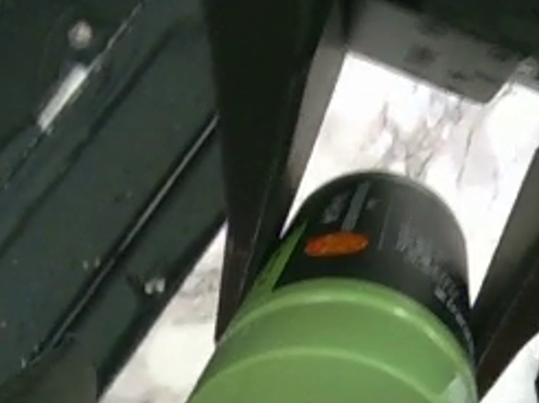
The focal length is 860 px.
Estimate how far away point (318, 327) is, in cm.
13.4
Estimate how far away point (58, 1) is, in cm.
42.7
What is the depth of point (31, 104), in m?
0.42
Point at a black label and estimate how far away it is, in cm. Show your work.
Pixel: (382, 231)
Opposite edges: (296, 217), (467, 279)
Span in pixels = √((467 - 296)² + (279 - 217)²) = 182 px
True span ≈ 4.0 cm
Distance = focal length × true span / span in pixels = 860 × 4.0 / 182 = 18.9 cm
